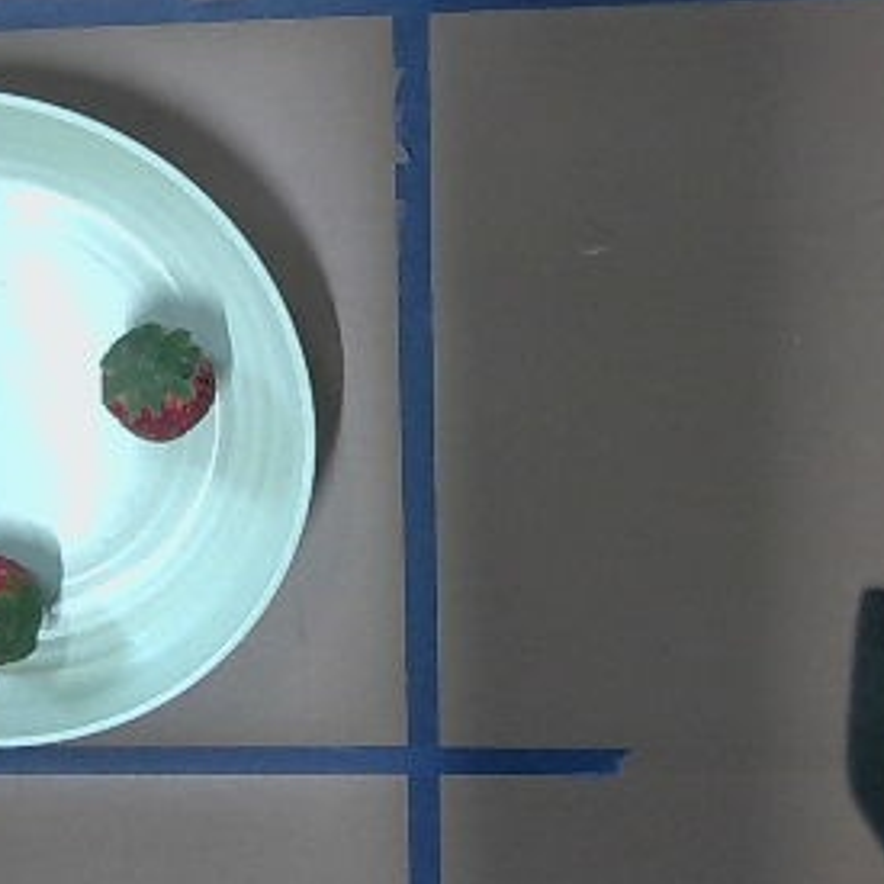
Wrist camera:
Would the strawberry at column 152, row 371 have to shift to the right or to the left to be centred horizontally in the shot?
Right
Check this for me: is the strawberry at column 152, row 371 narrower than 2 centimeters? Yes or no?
No
